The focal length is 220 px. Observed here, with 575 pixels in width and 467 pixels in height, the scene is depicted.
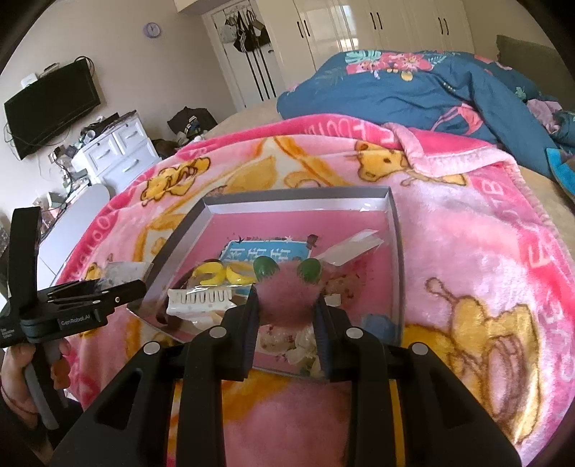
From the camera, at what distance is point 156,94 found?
160.0 cm

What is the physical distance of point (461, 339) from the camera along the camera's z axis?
0.134m

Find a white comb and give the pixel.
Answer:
[199, 298]

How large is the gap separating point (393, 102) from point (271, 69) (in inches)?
117.55

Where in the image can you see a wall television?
[50,108]

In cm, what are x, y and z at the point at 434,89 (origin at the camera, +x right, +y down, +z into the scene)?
(33.2, -32.8, 32.6)

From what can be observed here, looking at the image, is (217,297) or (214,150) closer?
(217,297)

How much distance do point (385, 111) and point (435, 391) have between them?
1.597 ft

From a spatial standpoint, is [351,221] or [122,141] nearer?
[351,221]

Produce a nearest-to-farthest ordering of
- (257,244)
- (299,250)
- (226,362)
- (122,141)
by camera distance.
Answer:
1. (226,362)
2. (299,250)
3. (257,244)
4. (122,141)

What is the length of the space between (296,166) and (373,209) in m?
0.203

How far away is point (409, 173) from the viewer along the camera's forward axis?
307 mm

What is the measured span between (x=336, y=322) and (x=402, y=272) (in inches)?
4.67

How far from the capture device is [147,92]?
4.861 ft

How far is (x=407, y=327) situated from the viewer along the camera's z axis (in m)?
0.167

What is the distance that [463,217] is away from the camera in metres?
0.208

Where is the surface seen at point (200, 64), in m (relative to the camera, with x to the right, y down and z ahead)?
(-1.118, -2.256, 2.083)

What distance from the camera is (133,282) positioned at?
0.558ft

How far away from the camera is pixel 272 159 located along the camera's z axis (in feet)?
1.574
